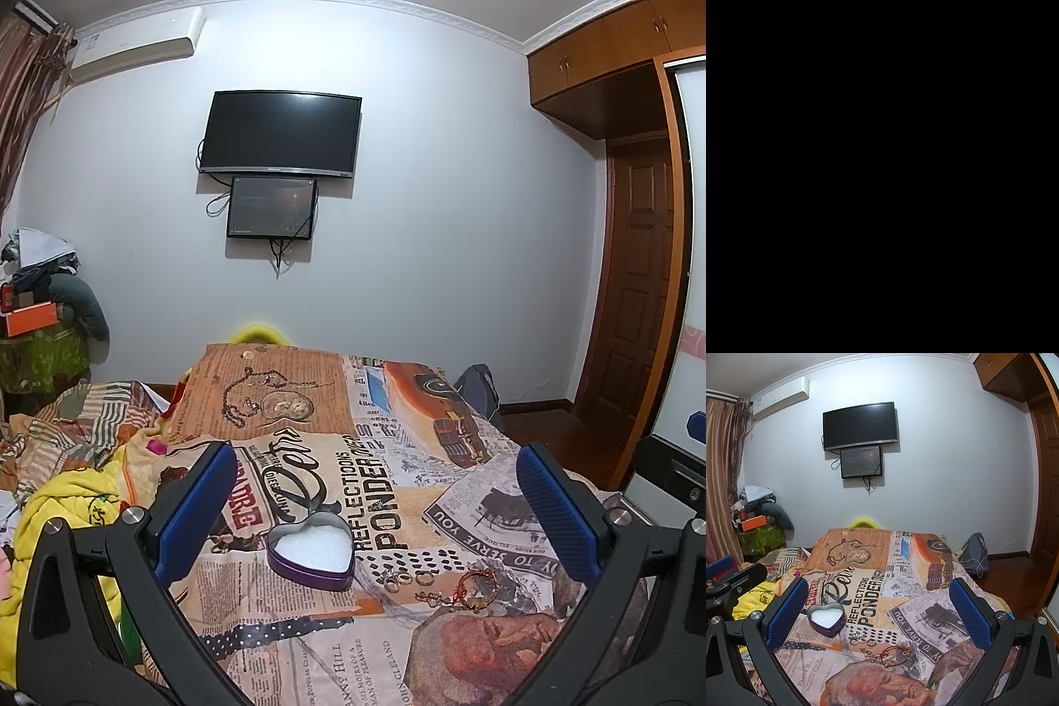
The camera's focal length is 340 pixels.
the heart-shaped tin at <312, 549> z-depth: 0.3 m.
distance from camera to the spot at pixel <98, 320>: 1.3 m.
the spot at pixel <595, 301> camera distance: 1.8 m.
distance camera to the spot at pixel <377, 403>: 0.9 m.
